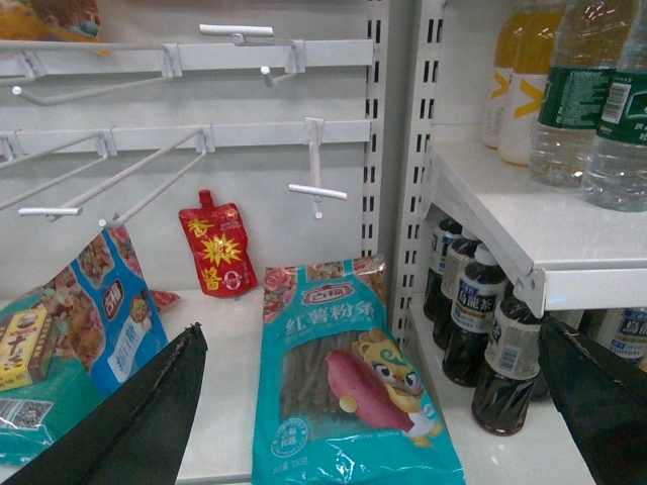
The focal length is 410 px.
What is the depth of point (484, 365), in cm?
47.9
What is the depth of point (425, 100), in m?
0.571
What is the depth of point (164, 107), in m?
0.536
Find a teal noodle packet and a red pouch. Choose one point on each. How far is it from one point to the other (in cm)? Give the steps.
Teal noodle packet: at (349, 380), depth ≈ 44.7 cm
Red pouch: at (216, 251), depth ≈ 63.9 cm
Gap across the image ≈ 24.5 cm
Depth gap = 63.9 − 44.7 = 19.2 cm
Total distance = √(gap across the image² + depth gap²) = √(24.5² + 19.2²) = 31.1 cm
